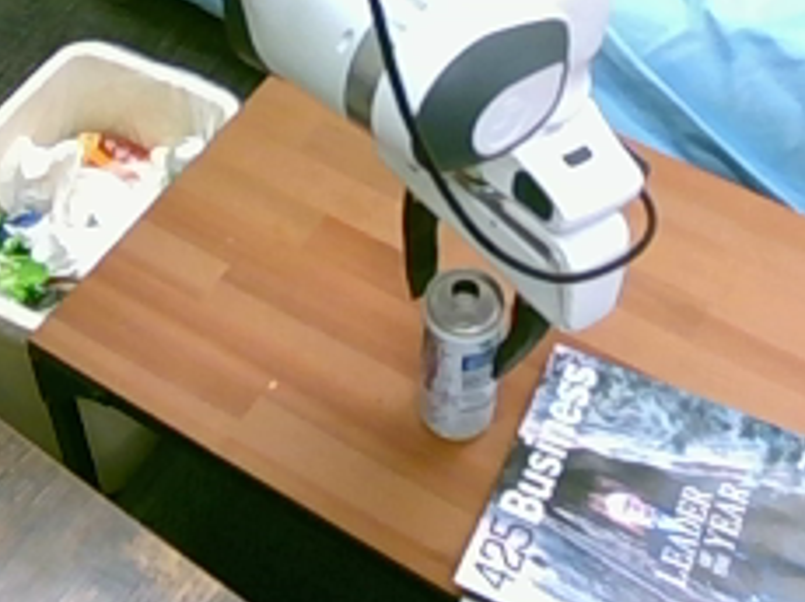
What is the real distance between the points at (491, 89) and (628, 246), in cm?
18.1
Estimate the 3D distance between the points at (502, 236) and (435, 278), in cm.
13.0
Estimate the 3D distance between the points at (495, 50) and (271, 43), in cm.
12.7
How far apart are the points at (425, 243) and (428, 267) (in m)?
0.03
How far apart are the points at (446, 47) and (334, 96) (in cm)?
7.4
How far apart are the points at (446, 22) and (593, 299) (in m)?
0.22
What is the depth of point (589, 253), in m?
0.79
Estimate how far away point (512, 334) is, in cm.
88.3
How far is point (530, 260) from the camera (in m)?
0.83
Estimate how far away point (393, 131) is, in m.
0.70
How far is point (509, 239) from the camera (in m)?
0.84
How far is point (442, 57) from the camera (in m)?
0.68
